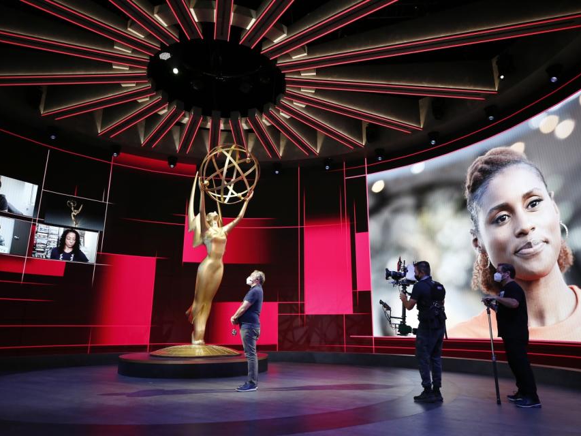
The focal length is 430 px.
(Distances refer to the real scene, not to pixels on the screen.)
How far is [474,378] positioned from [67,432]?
6081mm

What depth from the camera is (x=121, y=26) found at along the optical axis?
19.4ft

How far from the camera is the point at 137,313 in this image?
1033 cm

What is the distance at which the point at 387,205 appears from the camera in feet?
33.5

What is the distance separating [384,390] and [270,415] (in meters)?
2.17

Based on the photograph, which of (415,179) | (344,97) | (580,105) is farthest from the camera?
(415,179)

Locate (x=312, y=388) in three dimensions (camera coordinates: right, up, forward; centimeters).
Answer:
(29, -230, 577)

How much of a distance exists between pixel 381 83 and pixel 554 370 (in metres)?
5.14

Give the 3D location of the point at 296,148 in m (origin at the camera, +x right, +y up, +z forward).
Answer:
(0.16, 1.75, 10.84)

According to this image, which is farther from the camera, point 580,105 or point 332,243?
point 332,243

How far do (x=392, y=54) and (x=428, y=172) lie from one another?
3899 millimetres

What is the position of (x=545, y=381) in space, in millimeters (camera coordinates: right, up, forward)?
(3869, -2488, 6490)

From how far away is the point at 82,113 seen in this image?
9221 millimetres

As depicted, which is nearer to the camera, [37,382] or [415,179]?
[37,382]

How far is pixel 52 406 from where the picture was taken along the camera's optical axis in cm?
437

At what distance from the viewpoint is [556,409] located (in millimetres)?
4437

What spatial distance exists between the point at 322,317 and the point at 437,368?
592 centimetres

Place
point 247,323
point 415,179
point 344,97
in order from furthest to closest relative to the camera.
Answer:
point 415,179 → point 344,97 → point 247,323

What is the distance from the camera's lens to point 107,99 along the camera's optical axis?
25.6 feet

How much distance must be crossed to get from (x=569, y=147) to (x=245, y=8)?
18.0ft

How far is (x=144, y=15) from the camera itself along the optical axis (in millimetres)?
5585

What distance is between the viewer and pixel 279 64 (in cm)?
673

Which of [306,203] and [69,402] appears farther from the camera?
[306,203]
